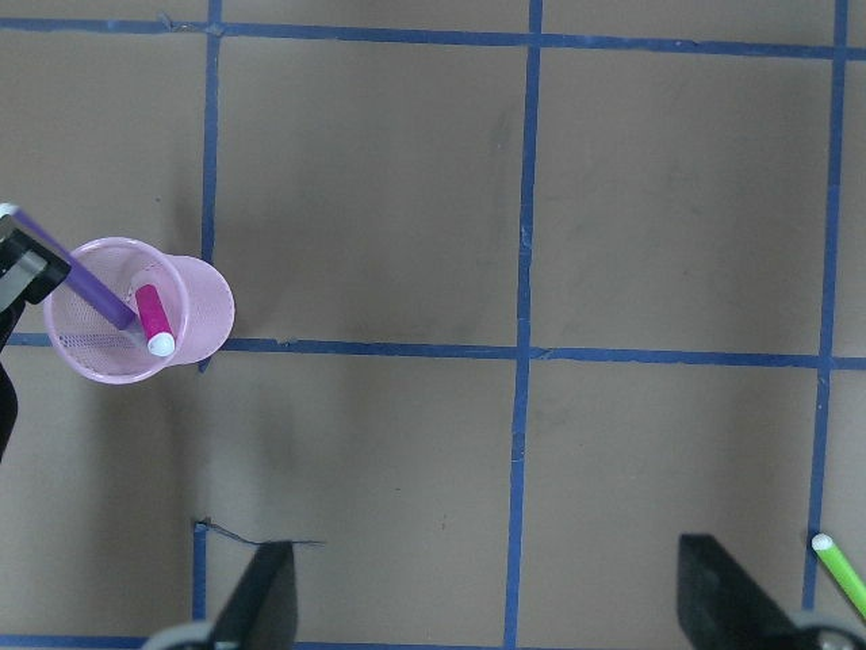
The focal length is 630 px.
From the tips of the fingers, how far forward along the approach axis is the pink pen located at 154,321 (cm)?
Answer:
23.2
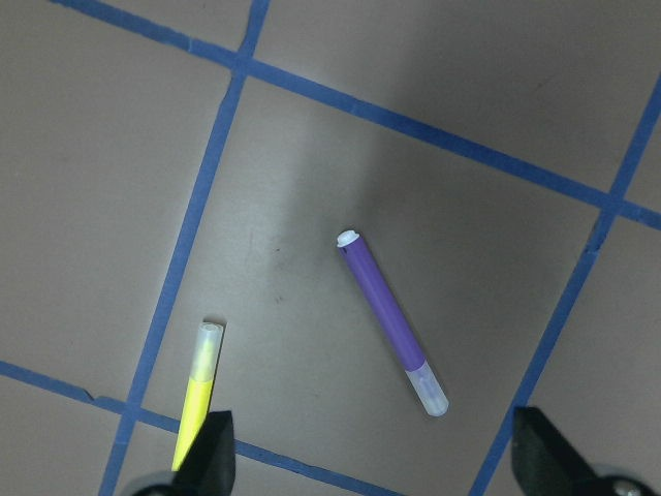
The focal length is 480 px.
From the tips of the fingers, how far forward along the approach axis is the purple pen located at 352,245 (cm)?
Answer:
13.4
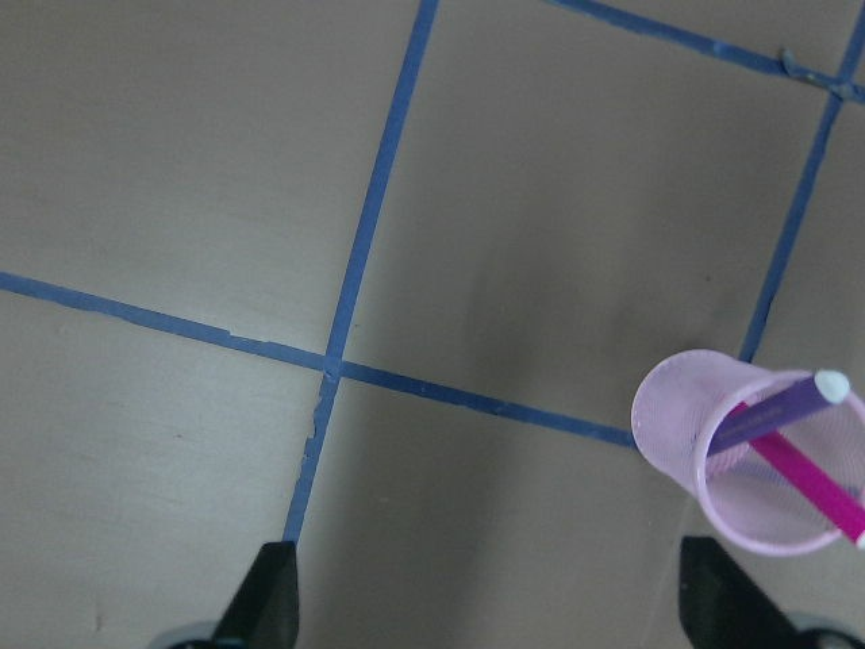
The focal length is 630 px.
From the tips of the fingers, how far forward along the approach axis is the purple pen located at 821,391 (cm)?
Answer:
11.5
